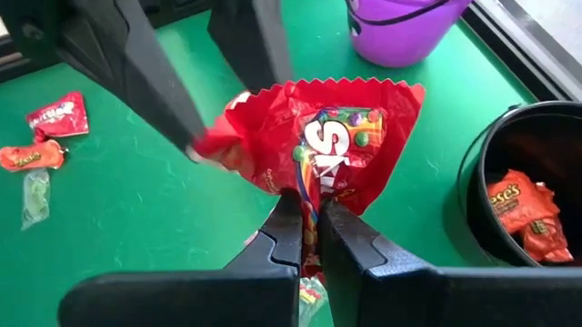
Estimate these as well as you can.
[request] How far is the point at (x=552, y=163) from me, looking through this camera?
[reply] Approximately 28.1 cm.
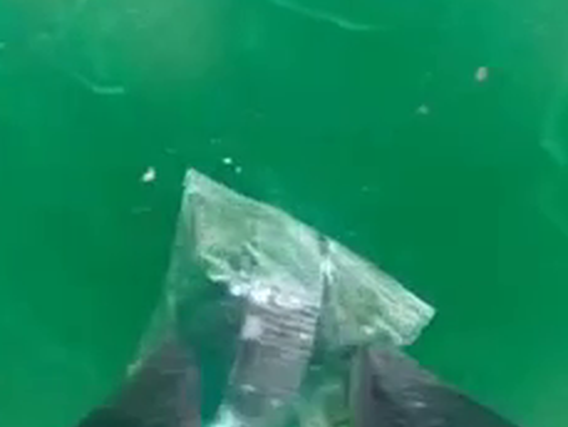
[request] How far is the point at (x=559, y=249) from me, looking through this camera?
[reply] Approximately 10.9 cm.
